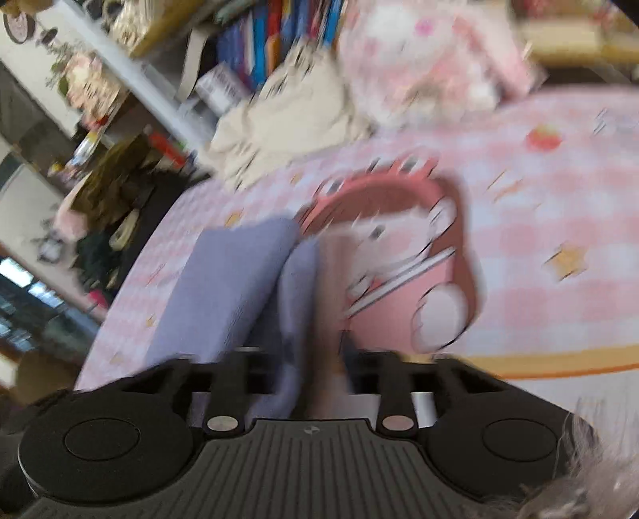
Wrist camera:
| further back: pixel <116, 328> or pixel <398, 365> | pixel <116, 328> |
| further back: pixel <427, 82> or pixel <293, 433> | pixel <427, 82> |
| further back: pixel <206, 81> or pixel <377, 177> | pixel <206, 81> |
